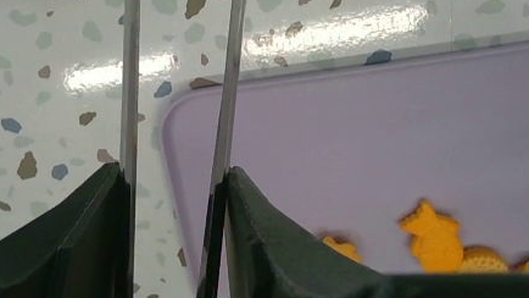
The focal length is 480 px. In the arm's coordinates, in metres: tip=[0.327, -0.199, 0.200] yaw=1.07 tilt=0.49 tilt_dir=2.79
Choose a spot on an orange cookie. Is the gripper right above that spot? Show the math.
Orange cookie: pixel (479, 260)
Going straight down, the gripper lands at: (205, 34)
Gap right in the image ≈ 0.215 m
Gap up in the image ≈ -0.170 m
Image right, in the arm's axes = (cos(yaw), sin(yaw)) = (cos(1.07), sin(1.07)) = (0.480, 0.877)
Image up, in the arm's axes = (-sin(yaw), cos(yaw)) = (-0.877, 0.480)
Move = gap right × image right + gap up × image up = 0.215 × (0.480, 0.877) + (-0.170) × (-0.877, 0.480) = (0.252, 0.107) m
New position = tip + move = (0.327, -0.199) + (0.252, 0.107) = (0.579, -0.092) m
Length of the move = √(0.252² + 0.107²) = 0.274 m
Lined up (within 0.02 m)? 0.274 ≥ 0.02, so no
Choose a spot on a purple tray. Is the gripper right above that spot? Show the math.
Purple tray: pixel (474, 132)
Going straight down, the gripper lands at: (205, 34)
Gap right in the image ≈ 0.193 m
Gap up in the image ≈ -0.064 m
Image right, in the arm's axes = (cos(yaw), sin(yaw)) = (cos(1.07), sin(1.07)) = (0.480, 0.877)
Image up, in the arm's axes = (-sin(yaw), cos(yaw)) = (-0.877, 0.480)
Move = gap right × image right + gap up × image up = 0.193 × (0.480, 0.877) + (-0.064) × (-0.877, 0.480) = (0.149, 0.139) m
New position = tip + move = (0.327, -0.199) + (0.149, 0.139) = (0.476, -0.060) m
Length of the move = √(0.149² + 0.139²) = 0.204 m
Lined up (within 0.02 m)? 0.204 ≥ 0.02, so no
